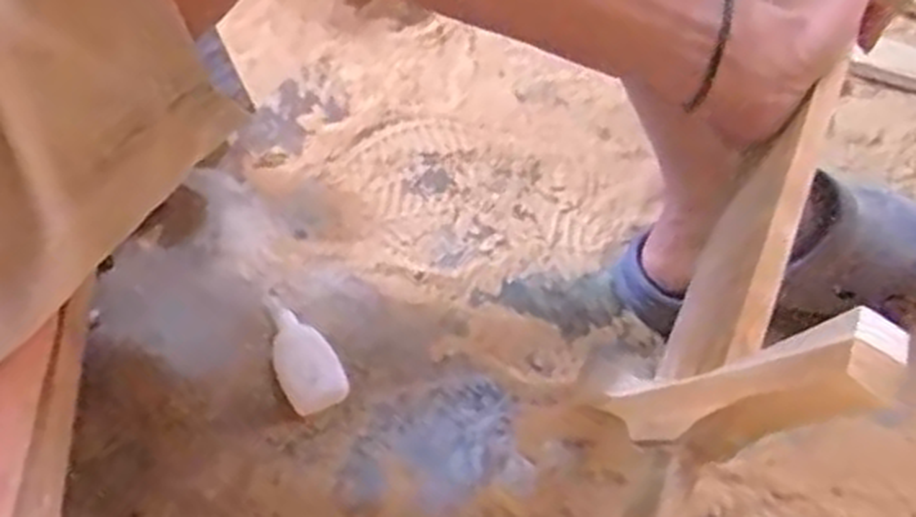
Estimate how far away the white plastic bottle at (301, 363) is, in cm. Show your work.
Opposite edges: (269, 295), (326, 409)
Physical span ≈ 9.3 cm
Span in pixels = √((326 − 269)² + (409 − 295)²) = 127 px
Focal length ≈ 920 px
Depth = focal length × physical span ÷ span in pixels = 920 × 9.3 ÷ 127 = 67.4 cm
